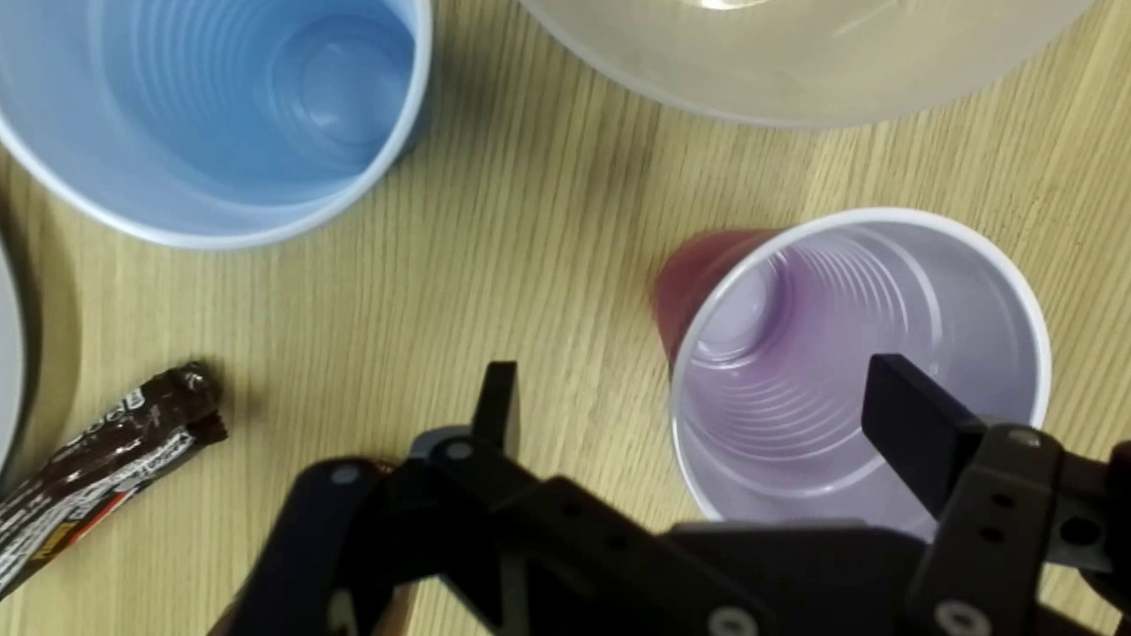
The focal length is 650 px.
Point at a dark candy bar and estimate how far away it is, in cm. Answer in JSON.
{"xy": [115, 478], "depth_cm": 25.3}
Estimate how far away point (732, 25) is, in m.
0.247
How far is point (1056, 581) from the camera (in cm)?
31.5
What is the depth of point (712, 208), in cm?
26.4
